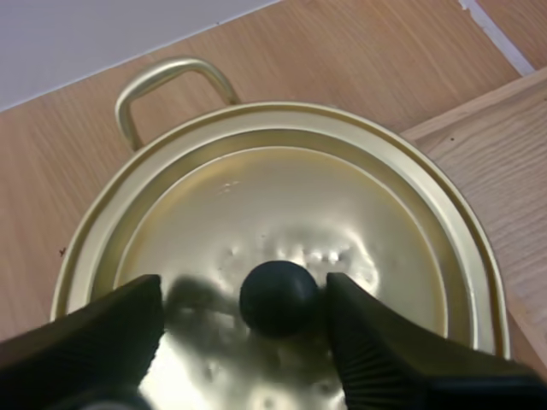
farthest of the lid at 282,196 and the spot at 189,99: spot at 189,99
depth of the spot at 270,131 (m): 0.149
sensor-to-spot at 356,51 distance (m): 0.251
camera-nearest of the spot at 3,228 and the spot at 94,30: spot at 3,228
